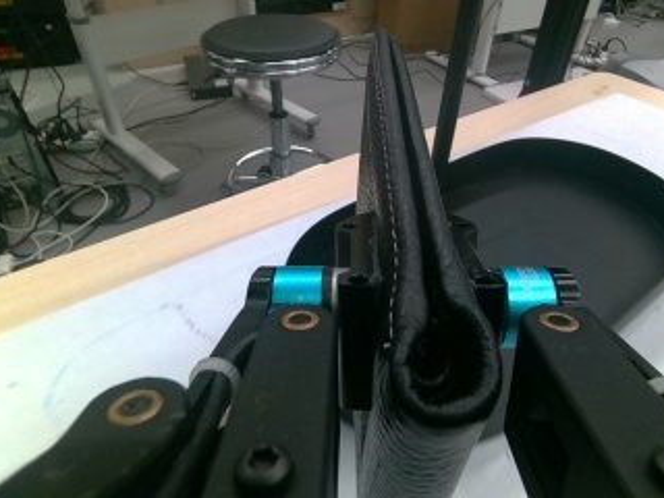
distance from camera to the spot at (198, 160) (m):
1.592
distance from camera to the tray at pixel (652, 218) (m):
0.314
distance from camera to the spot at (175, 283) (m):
0.277
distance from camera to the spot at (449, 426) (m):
0.064
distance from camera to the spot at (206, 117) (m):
1.832
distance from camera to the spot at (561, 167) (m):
0.356
